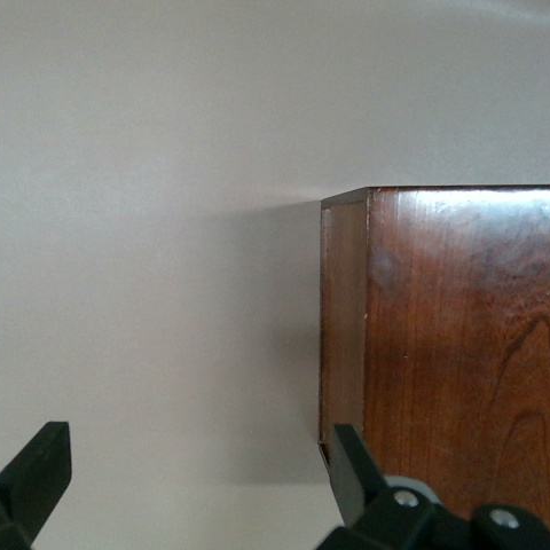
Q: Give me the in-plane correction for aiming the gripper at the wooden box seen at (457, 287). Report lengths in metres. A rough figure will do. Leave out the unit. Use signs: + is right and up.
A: [0.21, 0.04]
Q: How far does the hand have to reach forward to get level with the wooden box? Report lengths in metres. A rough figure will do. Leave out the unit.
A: 0.23
